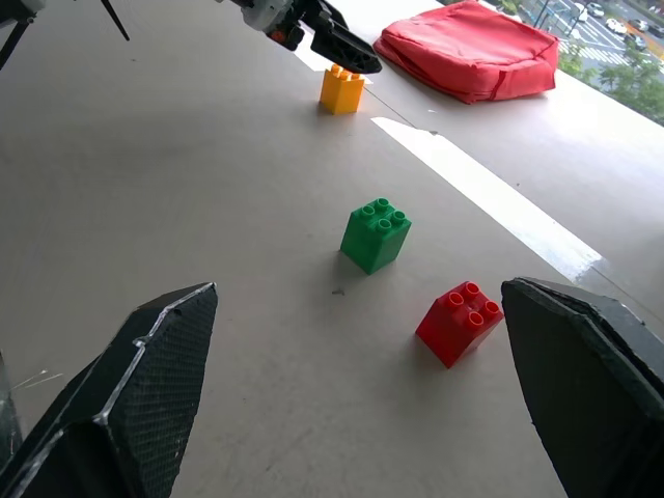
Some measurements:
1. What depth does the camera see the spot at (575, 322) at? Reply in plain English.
The estimated depth of the spot at (575, 322) from the camera is 7.0 cm.
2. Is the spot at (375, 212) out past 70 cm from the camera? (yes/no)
no
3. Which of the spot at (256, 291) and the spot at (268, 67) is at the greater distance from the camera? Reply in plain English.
As for the spot at (256, 291) and the spot at (268, 67), the farther away is the spot at (268, 67).
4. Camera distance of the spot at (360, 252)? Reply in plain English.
From the viewpoint of this photo, the spot at (360, 252) is 28.3 cm away.
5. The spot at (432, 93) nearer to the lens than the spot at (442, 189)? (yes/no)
no
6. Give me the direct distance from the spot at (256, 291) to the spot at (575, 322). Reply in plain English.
The distance separating the spot at (256, 291) and the spot at (575, 322) is roughly 21.0 cm.
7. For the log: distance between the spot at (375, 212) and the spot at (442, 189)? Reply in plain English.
The segment joining the spot at (375, 212) and the spot at (442, 189) has a length of 12.5 cm.
